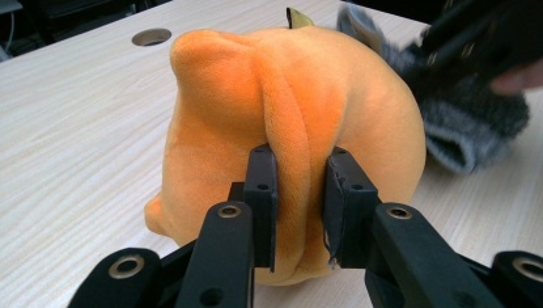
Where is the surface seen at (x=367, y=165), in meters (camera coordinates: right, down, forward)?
(0.036, 0.004, 0.107)

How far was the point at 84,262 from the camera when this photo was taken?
6.53 inches

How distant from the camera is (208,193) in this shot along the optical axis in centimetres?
10.2

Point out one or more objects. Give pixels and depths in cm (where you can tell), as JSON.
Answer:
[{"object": "small green leaf", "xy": [297, 17]}, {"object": "sock", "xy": [467, 121], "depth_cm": 18.4}]

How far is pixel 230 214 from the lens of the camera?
69 mm

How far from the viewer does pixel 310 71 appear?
90 millimetres

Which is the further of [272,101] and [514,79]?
[514,79]

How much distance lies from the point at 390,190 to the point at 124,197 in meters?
0.171

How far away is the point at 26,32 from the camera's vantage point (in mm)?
1450

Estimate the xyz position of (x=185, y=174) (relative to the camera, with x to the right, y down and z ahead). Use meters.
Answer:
(-0.031, 0.008, 0.103)

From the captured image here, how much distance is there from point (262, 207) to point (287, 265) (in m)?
0.035

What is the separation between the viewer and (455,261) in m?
0.052

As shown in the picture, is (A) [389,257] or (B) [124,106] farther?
(B) [124,106]

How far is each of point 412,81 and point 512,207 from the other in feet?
0.350

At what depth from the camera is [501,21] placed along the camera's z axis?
0.128 meters

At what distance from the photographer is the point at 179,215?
0.358 feet

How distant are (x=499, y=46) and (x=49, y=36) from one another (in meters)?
1.339

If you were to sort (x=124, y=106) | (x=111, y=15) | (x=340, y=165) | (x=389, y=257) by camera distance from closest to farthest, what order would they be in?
(x=389, y=257)
(x=340, y=165)
(x=124, y=106)
(x=111, y=15)
